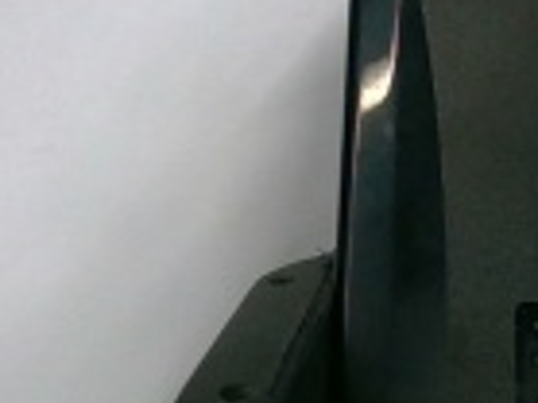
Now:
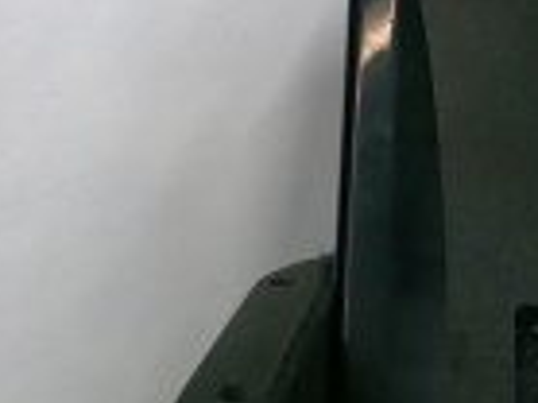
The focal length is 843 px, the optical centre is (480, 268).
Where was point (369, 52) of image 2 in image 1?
moved
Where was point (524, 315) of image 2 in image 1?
moved
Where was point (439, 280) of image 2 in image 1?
moved
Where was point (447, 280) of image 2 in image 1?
moved
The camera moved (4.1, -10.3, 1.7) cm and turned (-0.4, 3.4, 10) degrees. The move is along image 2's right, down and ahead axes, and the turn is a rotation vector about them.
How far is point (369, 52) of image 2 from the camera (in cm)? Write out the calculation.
Same point in image 1: it moved, so can't triangulate
Estimated depth ≈ 8.9 cm
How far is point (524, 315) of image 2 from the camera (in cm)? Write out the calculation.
Same point in image 1: it moved, so can't triangulate
Estimated depth ≈ 8.2 cm
